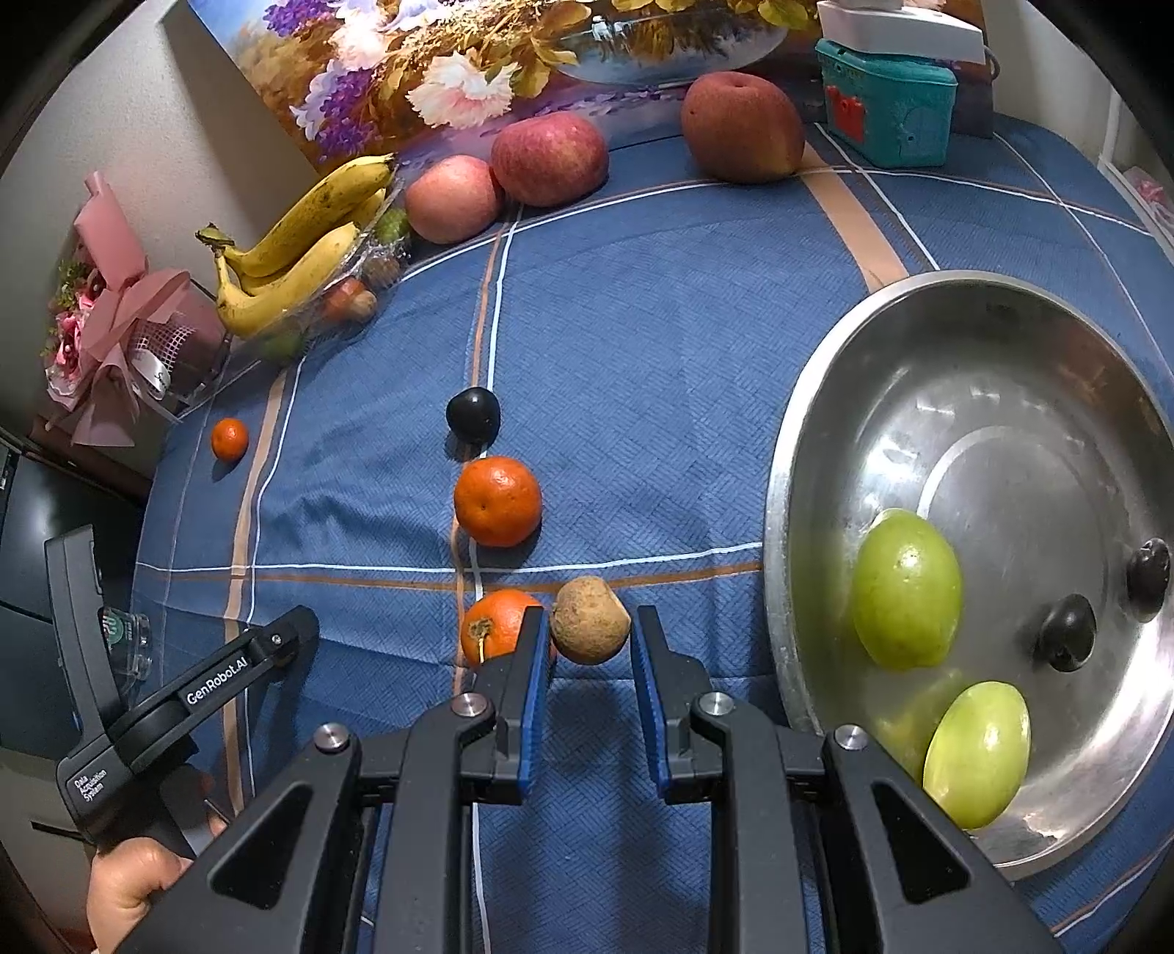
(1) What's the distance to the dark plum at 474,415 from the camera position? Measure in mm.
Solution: 201
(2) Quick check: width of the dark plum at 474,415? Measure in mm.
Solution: 27
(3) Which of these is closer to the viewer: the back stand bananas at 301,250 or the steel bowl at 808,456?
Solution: steel bowl
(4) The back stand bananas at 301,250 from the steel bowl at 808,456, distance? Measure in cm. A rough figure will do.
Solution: 38
